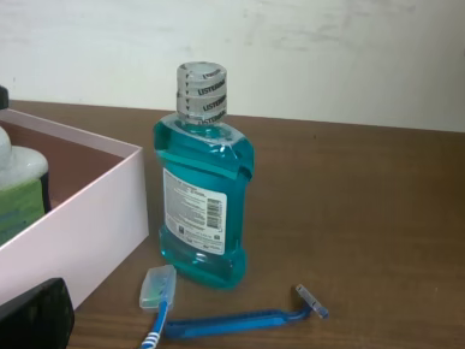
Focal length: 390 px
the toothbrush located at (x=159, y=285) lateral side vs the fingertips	Left
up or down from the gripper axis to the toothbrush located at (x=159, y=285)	Down
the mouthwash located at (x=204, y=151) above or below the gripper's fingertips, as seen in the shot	Above
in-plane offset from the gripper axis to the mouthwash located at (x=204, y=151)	3.6 cm to the left, 3.1 cm down
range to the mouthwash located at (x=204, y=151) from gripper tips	16.7 cm
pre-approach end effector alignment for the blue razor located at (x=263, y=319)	0.3 cm to the right, 15.6 cm down
